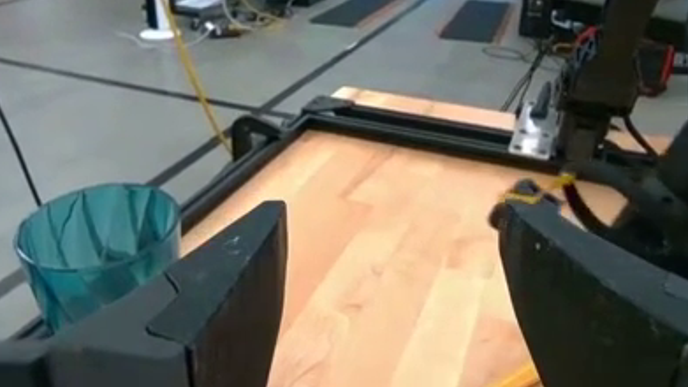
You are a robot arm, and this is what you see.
[INFO] lateral correction for the teal cup @ (x=99, y=234): left
[INFO] jaw tips to the teal cup @ (x=99, y=234) forward along the approach axis: 23 centimeters
